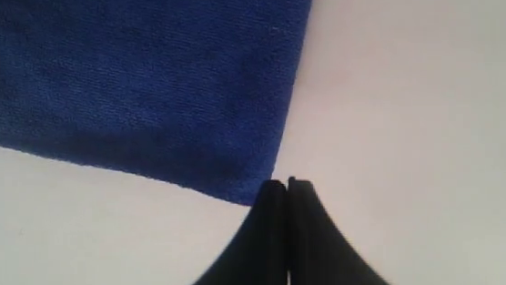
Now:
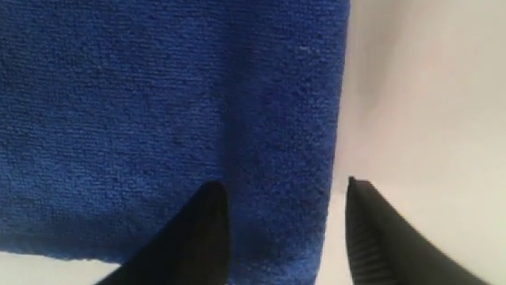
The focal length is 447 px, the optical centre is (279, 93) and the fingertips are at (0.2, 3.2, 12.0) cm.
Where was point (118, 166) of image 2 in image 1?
[130, 99]
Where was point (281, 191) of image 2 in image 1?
[247, 127]
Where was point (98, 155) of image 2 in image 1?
[117, 89]
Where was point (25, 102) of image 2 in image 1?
[70, 43]
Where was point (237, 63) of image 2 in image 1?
[227, 35]
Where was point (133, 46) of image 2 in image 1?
[155, 13]
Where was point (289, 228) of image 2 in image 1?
[250, 154]
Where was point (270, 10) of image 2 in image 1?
[256, 0]
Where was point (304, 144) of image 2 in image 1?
[267, 95]
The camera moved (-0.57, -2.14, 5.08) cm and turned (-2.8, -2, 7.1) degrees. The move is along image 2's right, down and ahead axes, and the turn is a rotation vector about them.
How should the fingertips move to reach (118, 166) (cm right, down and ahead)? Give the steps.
In image 1: (130, 99)
Lens distortion: small
With the camera's turn undone = (130, 99) rotated by (2.8, 2, -7.1) degrees = (148, 94)
Disparity in y = 94 - 166 = -72 px
Pixels from centre = 94 - 93 = 1 px
Depth = (focal length * move down - pixels from centre * move ahead) / disparity = (447 * (-2.14) - 1 * 5.08) / (-72) = (-956.58 - 5.08) / (-72) = -961.66 / (-72) = 13.4 cm
Right of the camera = (x - centre x) * depth / focal length = (118 - 279) * 13.4 / 447 = -4.8 cm
Down from the camera = (y - centre y) * depth / focal length = (166 - 93) * 13.4 / 447 = 2.2 cm
From the fingertips = (right, down, depth) - fingertips = (-4.8, 2.2, 13.4) - (0.2, 3.2, 12.0) = (-5.0, -1.0, 1.4) cm
Between the fingers? no
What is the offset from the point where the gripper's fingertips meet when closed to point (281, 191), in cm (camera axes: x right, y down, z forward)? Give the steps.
In image 1: (247, 127)
Lens distortion: small
With the camera's turn undone = (247, 127) rotated by (2.8, 2, -7.1) degrees = (266, 108)
Disparity in y = 108 - 191 = -83 px
Pixels from centre = 108 - 93 = 15 px
Depth = (focal length * move down - pixels from centre * move ahead) / disparity = (447 * (-2.14) - 15 * 5.08) / (-83) = (-956.58 - 76.2) / (-83) = -1032.78 / (-83) = 12.4 cm
Right of the camera = (x - centre x) * depth / focal length = (281 - 279) * 12.4 / 447 = 0.1 cm
Down from the camera = (y - centre y) * depth / focal length = (191 - 93) * 12.4 / 447 = 2.7 cm
From the fingertips = (right, down, depth) - fingertips = (0.1, 2.7, 12.4) - (0.2, 3.2, 12.0) = (-0.1, -0.5, 0.4) cm
Between the fingers? maybe
